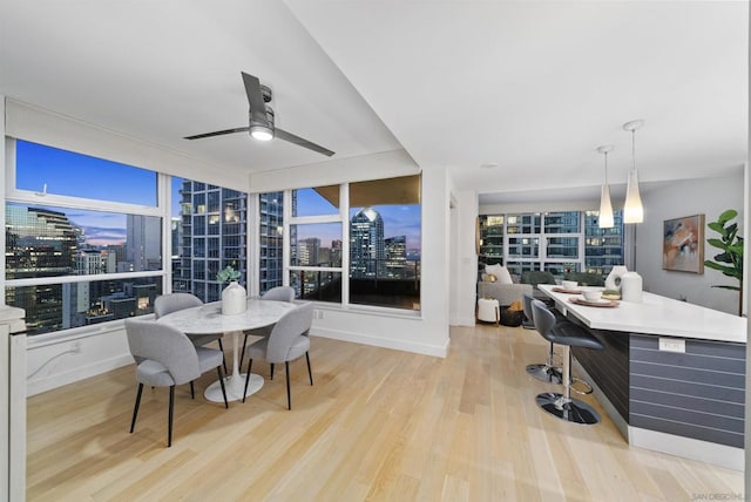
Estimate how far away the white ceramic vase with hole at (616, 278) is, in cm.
275.6
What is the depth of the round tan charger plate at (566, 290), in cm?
304.9
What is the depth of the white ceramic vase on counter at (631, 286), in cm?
248.8
